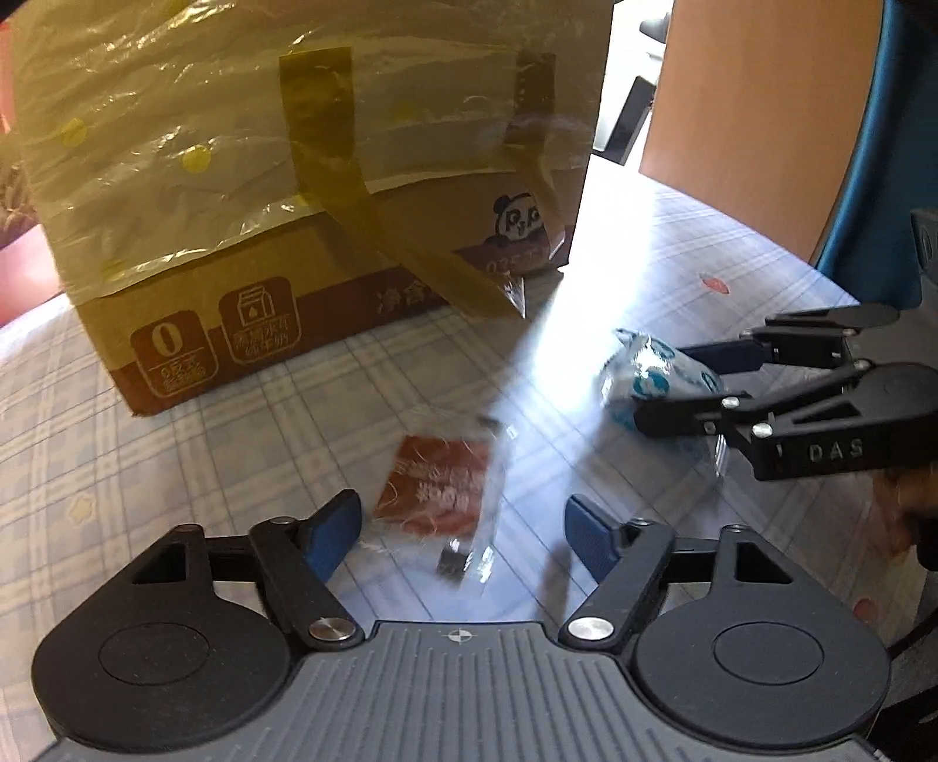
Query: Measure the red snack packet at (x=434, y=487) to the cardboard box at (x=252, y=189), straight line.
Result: It comes to 139 millimeters.
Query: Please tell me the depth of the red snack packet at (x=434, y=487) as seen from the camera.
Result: Roughly 174 millimeters from the viewpoint.
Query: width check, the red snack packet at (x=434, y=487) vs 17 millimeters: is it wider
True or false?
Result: true
